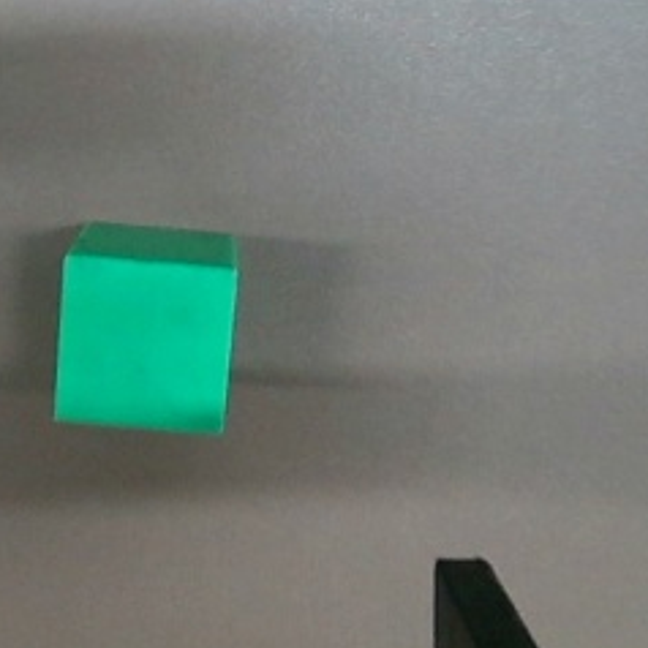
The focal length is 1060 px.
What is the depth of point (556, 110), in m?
0.237
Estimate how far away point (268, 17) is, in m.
0.235
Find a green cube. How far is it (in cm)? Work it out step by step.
Location: (148, 295)
Endpoints: (62, 321), (233, 334)
Apparent size = √((233 - 62)² + (334 - 321)²) = 171 px
True size ≈ 3.5 cm
Depth = focal length × true size / apparent size = 1060 × 3.5 / 171 = 21.7 cm
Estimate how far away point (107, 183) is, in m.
0.243
